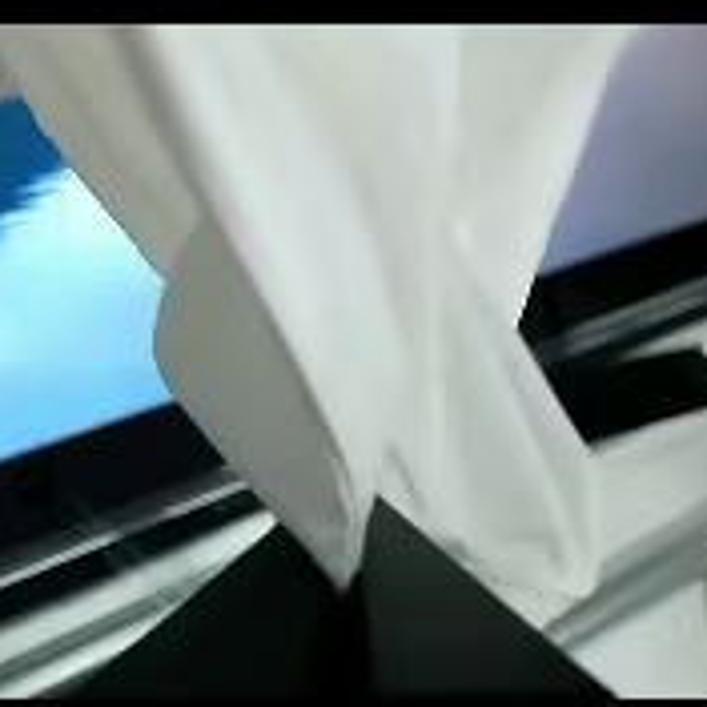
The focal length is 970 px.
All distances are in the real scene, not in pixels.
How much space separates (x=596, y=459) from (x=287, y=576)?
1.265 ft

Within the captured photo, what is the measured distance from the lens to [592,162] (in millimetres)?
454

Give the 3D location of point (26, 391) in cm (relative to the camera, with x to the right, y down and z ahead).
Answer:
(-11.8, 1.4, 34.5)

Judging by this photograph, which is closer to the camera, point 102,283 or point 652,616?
point 102,283

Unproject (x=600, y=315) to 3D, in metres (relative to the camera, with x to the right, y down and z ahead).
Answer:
(0.123, -0.019, 0.486)

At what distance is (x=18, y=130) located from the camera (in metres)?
0.338

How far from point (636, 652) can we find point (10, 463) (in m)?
0.339

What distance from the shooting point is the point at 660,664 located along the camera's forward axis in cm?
52.3

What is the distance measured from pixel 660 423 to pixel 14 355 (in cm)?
33.5

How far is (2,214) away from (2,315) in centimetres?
3.5

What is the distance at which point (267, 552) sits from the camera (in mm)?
133

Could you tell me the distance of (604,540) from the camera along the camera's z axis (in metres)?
0.501

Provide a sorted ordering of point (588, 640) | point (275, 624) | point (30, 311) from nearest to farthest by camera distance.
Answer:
point (275, 624) → point (30, 311) → point (588, 640)

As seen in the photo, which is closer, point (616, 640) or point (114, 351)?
point (114, 351)

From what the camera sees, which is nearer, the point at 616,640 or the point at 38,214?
the point at 38,214

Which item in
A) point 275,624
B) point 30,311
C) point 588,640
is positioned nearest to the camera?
point 275,624

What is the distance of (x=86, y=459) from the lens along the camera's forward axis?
0.360 meters

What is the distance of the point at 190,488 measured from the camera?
1.253 feet

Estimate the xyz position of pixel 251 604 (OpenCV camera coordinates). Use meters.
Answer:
(-0.012, 0.030, 0.116)

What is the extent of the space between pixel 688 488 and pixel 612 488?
5.8 cm

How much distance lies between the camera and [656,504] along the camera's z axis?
0.519 meters

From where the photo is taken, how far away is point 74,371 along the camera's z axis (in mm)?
352

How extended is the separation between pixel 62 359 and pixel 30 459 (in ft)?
0.128
